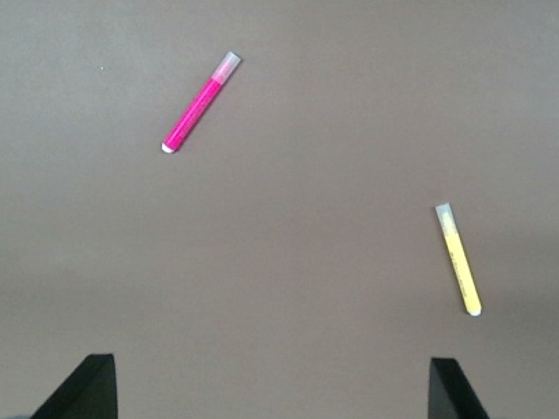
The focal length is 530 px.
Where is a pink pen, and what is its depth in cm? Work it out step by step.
Position in the image: (210, 88)
Endpoints: (166, 151), (235, 54)
Size in the image = sqrt((235 - 166)**2 + (151 - 54)**2) = 119 px
Actual size ~ 13.2 cm
Distance = focal length * actual size / size in the image = 530 * 13.2 / 119 = 58.8 cm
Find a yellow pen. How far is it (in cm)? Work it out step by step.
Position in the image: (445, 216)
Endpoints: (442, 205), (476, 315)
Size in the image = sqrt((476 - 442)**2 + (315 - 205)**2) = 115 px
Actual size ~ 13.3 cm
Distance = focal length * actual size / size in the image = 530 * 13.3 / 115 = 61.3 cm
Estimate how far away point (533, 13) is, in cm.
57.0
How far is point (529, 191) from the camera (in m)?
0.589
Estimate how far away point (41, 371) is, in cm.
63.2
